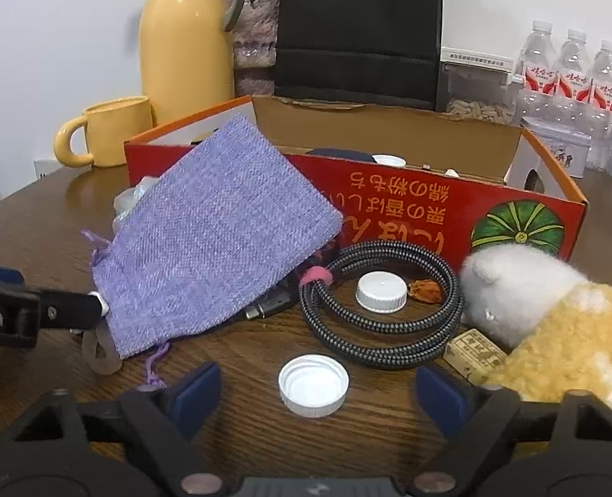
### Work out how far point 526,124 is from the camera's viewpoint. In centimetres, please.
I'd say 49 centimetres.

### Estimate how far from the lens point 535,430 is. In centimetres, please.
8 centimetres.

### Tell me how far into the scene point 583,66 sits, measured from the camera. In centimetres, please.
48 centimetres from the camera.

